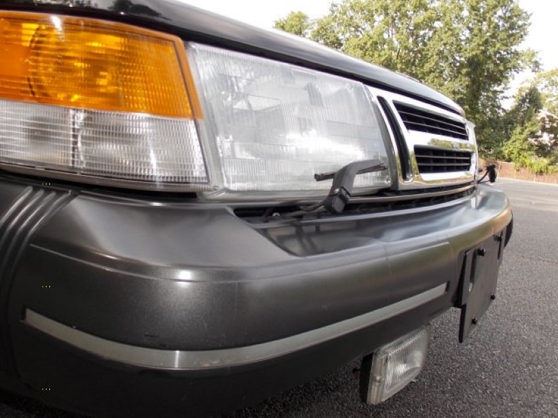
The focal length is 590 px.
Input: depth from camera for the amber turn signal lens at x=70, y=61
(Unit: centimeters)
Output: 46.3 centimeters
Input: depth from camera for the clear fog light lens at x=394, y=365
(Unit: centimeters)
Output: 63.8 centimeters
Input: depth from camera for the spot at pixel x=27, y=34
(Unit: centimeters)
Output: 46.2 centimeters
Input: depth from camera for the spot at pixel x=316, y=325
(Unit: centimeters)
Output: 47.0 centimeters
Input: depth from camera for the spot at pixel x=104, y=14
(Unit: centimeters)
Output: 46.1 centimeters
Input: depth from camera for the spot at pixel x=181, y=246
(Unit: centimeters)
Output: 42.8 centimeters
